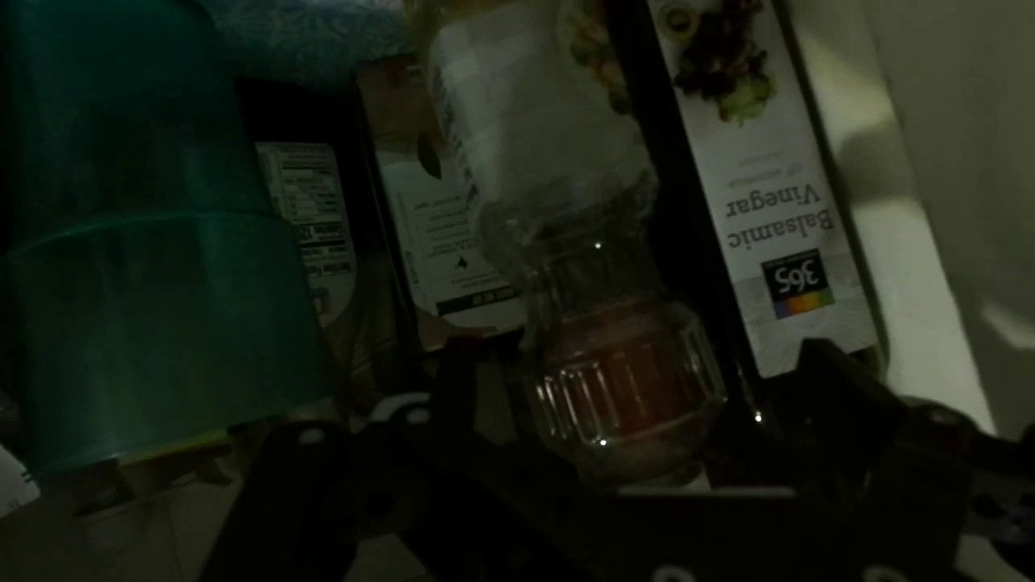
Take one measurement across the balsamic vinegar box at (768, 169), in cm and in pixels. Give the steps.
Actual size ≈ 4.4 cm
Edges: (703, 190), (820, 154)
Apparent size = √((820 − 703)² + (190 − 154)²) = 122 px
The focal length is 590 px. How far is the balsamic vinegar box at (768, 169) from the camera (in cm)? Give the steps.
Distance from the camera = focal length × actual size ÷ apparent size = 590 × 4.4 ÷ 122 = 21.3 cm
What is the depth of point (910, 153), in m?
0.166
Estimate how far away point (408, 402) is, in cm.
11.7
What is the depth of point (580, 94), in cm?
17.8
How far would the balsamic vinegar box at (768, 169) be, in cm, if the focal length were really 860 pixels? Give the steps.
Distance from the camera = focal length × actual size ÷ apparent size = 860 × 4.4 ÷ 122 = 31.0 cm
